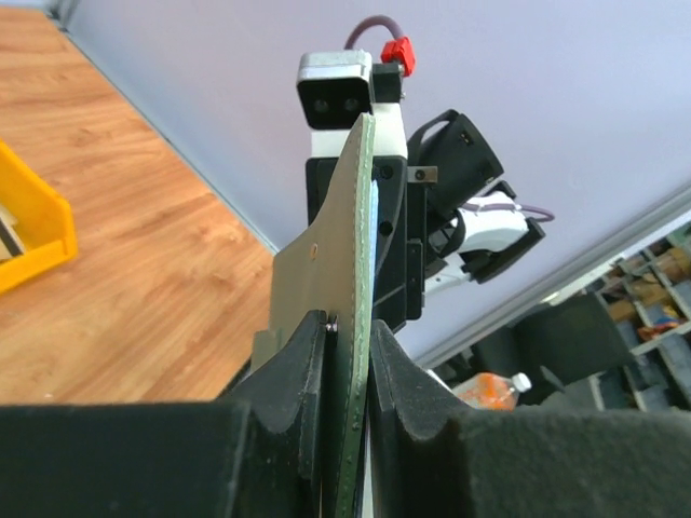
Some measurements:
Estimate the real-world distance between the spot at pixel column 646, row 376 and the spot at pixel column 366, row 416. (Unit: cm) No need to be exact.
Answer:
roughly 551 cm
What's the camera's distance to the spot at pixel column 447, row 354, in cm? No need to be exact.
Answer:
roughly 98 cm
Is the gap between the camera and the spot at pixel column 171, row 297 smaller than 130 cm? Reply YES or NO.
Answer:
YES
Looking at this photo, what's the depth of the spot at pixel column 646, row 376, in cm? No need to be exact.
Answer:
roughly 457 cm
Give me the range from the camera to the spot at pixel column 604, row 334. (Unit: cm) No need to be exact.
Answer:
roughly 244 cm
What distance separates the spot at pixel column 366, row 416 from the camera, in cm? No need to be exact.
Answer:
roughly 11 cm
